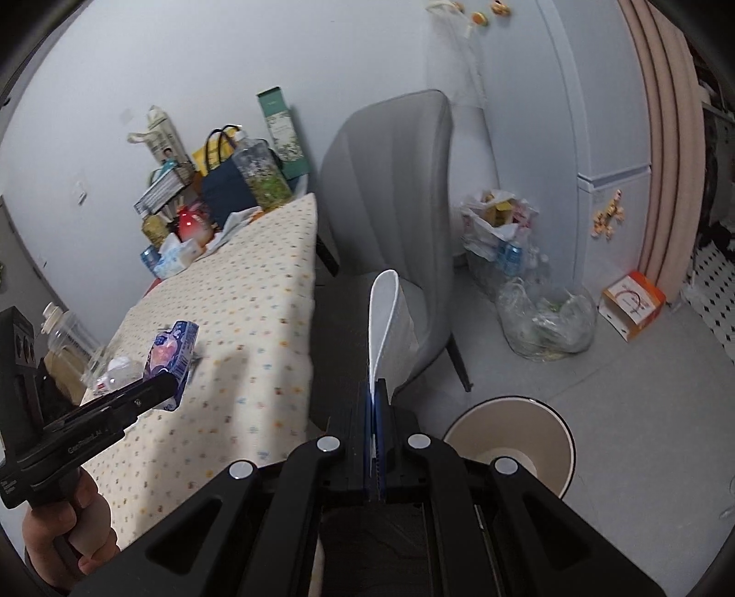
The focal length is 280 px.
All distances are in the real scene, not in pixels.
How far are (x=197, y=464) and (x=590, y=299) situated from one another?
37.88 inches

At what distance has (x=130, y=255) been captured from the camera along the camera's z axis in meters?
1.00

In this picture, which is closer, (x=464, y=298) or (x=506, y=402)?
(x=506, y=402)

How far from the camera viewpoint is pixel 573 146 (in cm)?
52.1

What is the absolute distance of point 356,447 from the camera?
8.1cm

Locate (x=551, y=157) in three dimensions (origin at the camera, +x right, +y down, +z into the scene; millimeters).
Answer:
(572, -491, 641)

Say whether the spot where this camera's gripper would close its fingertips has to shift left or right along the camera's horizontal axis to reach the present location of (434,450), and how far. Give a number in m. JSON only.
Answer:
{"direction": "right", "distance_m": 0.018}

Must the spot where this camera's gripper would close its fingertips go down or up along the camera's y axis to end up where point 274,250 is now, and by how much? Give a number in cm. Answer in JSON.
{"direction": "up", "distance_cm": 14.5}

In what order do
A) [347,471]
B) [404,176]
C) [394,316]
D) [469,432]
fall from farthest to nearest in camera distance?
[404,176]
[469,432]
[394,316]
[347,471]

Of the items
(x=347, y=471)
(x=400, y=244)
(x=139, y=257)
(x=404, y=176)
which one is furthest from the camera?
(x=139, y=257)

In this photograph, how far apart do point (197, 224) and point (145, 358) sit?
48.8 centimetres

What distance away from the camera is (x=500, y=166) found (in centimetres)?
95.2

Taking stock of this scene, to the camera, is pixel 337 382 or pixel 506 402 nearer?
pixel 506 402

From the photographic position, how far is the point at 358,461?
0.07m

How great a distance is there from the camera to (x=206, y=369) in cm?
27.9

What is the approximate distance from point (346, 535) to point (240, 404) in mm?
193

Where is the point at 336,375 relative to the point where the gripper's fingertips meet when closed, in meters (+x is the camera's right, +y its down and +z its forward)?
(-0.069, 0.097, 0.481)

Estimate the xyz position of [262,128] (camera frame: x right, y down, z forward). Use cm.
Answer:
(-38.6, -68.8, 82.2)

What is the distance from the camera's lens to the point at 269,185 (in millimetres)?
598

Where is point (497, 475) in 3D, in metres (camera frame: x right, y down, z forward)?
(0.035, 0.043, 0.060)

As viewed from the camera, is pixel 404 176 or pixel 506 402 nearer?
pixel 506 402

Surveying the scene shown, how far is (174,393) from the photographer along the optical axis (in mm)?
166

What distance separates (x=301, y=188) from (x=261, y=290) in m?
0.51

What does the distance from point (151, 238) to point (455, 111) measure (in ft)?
4.06

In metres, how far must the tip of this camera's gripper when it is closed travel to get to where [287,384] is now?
0.14

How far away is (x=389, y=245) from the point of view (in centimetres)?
73.5

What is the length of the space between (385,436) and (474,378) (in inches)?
37.43
